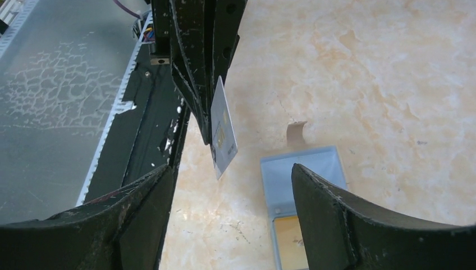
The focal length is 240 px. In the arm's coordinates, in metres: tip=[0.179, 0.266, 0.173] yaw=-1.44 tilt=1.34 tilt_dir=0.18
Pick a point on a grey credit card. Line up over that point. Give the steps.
Grey credit card: pixel (223, 146)
Spot straight below the gripper: (257, 213)
Offset right in the image ≈ -0.011 m
Offset up in the image ≈ 0.026 m
Image right, in the arm's axes = (cos(yaw), sin(yaw)) = (cos(-1.44), sin(-1.44)) = (0.130, -0.991)
Image up, in the arm's axes = (-sin(yaw), cos(yaw)) = (0.991, 0.130)
Move = offset right × image right + offset up × image up = -0.011 × (0.130, -0.991) + 0.026 × (0.991, 0.130) = (0.024, 0.014) m
New position = tip + move = (0.179, 0.266) + (0.024, 0.014) = (0.203, 0.280) m
Distance to move = √(0.024² + 0.014²) = 0.028 m
Lined up already (within 0.02 m)? 0.028 ≥ 0.02, so no
